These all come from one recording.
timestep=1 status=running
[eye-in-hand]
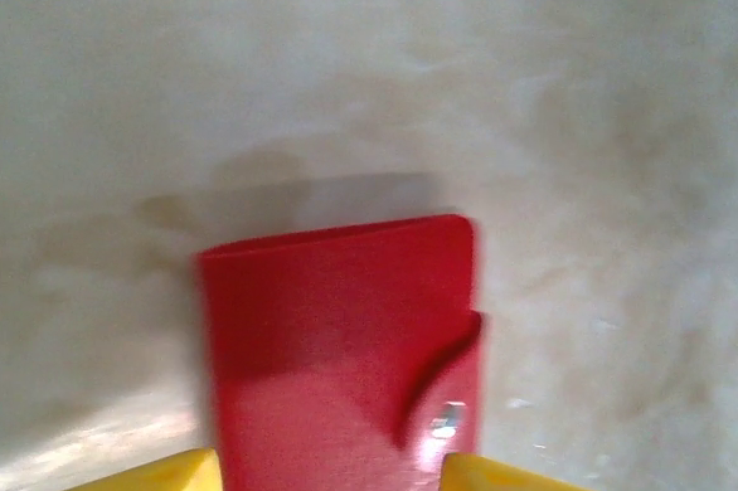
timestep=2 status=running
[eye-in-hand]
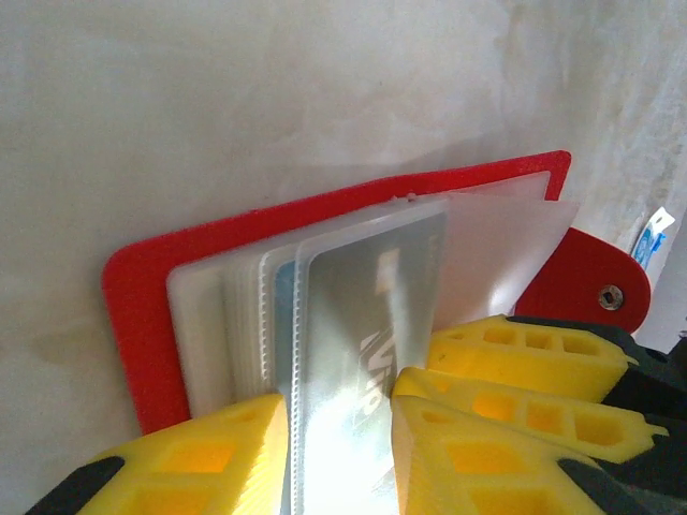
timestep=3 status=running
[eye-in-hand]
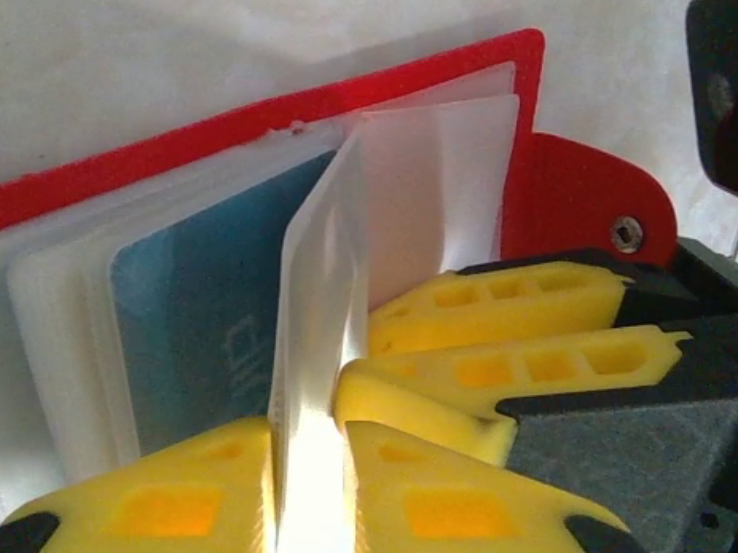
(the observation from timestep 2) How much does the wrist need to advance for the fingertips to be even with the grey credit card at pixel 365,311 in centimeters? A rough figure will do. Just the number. 2
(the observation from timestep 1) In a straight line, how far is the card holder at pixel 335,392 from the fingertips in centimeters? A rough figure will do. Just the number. 3
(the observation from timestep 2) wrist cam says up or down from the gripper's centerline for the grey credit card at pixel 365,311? up
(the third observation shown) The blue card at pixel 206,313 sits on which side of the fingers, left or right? left
